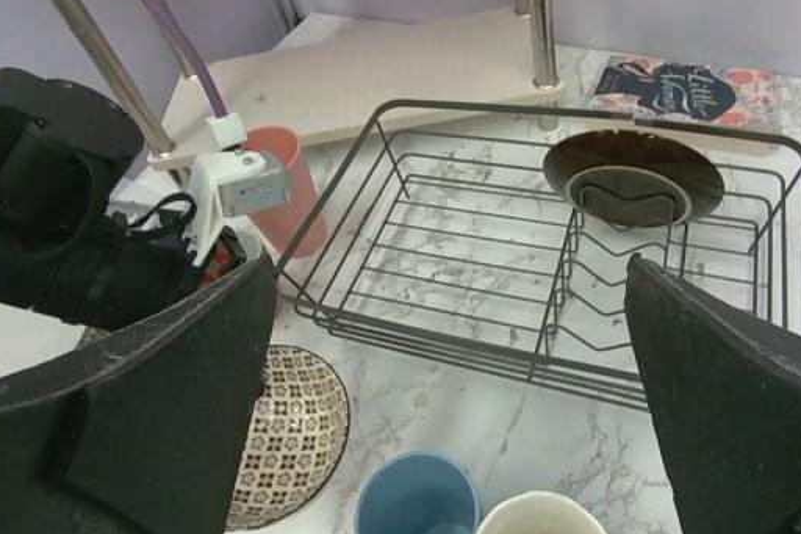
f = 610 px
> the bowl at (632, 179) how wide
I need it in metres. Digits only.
0.147
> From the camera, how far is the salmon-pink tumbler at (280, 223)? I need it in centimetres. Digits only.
61.2
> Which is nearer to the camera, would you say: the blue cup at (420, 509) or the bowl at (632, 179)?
blue cup
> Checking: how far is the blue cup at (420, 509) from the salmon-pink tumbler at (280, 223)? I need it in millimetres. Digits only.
303
